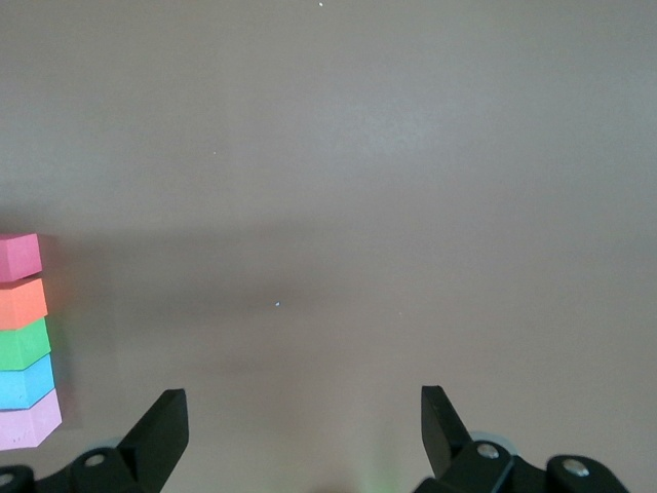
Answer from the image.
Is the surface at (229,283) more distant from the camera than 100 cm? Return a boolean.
False
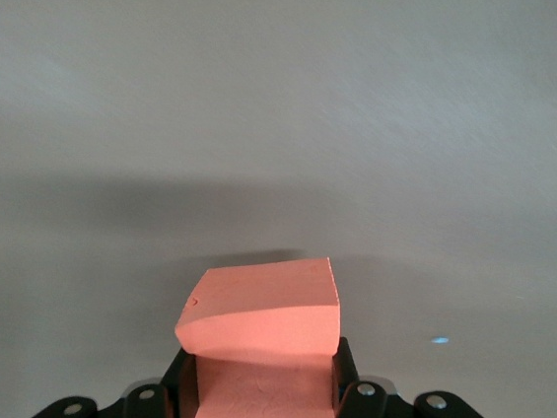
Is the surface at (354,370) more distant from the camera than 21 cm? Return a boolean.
False
